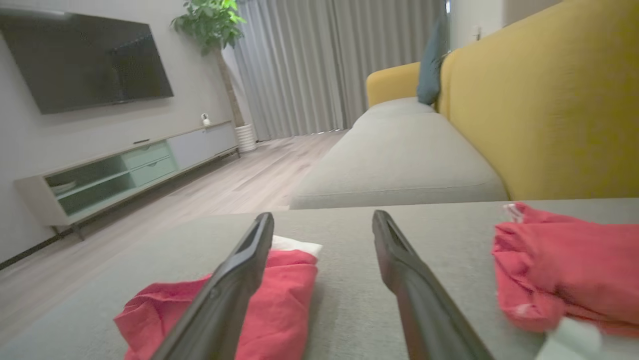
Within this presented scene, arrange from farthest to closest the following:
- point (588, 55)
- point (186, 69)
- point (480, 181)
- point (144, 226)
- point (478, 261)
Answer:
point (186, 69) → point (144, 226) → point (480, 181) → point (588, 55) → point (478, 261)

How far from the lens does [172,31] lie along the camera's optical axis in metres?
2.78

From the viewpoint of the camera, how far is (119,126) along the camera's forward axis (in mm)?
2244

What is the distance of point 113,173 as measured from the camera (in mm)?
1919

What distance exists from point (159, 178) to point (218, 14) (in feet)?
7.09

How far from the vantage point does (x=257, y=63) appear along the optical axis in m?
3.79

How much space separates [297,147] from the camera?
3189 mm

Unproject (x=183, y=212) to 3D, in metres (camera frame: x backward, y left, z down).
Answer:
(-1.782, 0.995, 0.091)

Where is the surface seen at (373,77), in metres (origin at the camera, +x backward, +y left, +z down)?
(-2.730, -0.592, -1.371)

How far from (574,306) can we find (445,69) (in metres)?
1.65

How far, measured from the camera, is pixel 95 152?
6.729 ft

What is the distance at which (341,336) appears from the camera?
225mm

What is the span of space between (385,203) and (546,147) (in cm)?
33.1

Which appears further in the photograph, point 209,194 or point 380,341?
point 209,194

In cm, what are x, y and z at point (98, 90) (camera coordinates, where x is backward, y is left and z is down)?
(-200.5, 187.8, -92.9)

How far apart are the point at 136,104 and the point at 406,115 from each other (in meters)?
2.56

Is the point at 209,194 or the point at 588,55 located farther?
the point at 209,194

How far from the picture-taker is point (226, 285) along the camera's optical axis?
70mm

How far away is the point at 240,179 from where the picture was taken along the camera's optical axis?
231.6cm

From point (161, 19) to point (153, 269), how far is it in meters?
3.44

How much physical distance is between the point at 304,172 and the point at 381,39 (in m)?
2.39

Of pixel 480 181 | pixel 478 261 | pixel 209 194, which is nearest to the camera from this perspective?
pixel 478 261

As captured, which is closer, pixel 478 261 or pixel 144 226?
pixel 478 261
